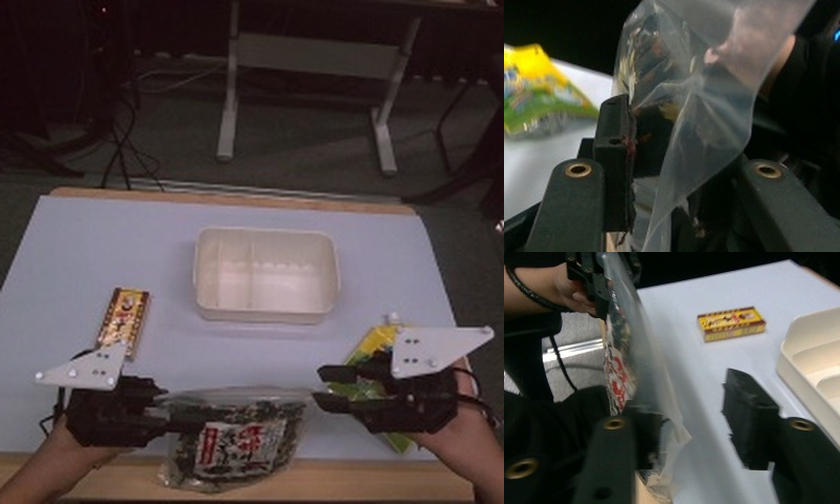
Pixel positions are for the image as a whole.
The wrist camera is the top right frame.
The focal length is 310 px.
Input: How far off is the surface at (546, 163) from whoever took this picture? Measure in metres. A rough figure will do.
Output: 0.32m.
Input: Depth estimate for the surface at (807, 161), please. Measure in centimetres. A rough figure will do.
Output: 47cm.
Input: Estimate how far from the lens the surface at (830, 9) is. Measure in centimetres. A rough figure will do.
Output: 142cm.
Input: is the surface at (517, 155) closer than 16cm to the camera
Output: No.
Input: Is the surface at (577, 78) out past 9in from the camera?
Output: Yes.
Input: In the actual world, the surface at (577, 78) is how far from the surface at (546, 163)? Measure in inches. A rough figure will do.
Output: 9in.
